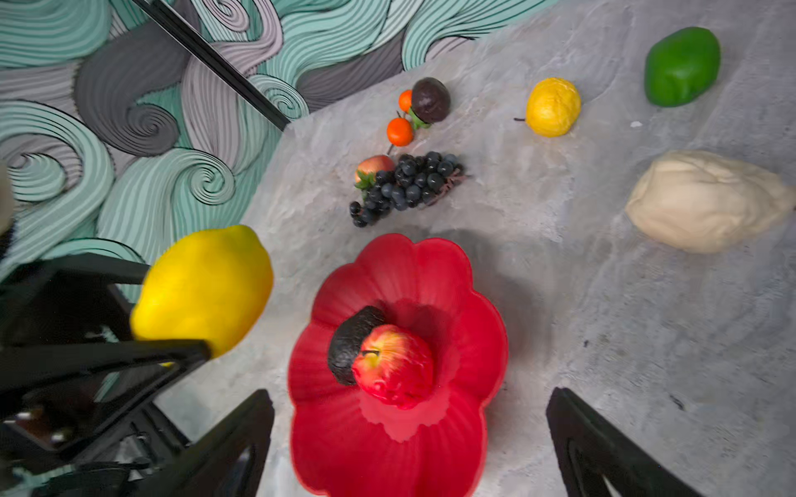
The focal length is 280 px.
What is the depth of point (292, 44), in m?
0.633
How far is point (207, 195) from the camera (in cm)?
71.0
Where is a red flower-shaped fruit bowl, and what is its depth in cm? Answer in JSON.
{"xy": [369, 447], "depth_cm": 27.8}
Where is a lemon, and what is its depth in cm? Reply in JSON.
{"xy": [208, 283], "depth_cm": 15.3}
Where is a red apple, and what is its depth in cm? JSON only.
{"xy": [394, 363], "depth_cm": 23.8}
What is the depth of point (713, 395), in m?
0.182
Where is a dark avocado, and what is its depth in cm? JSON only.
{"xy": [357, 326], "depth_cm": 30.5}
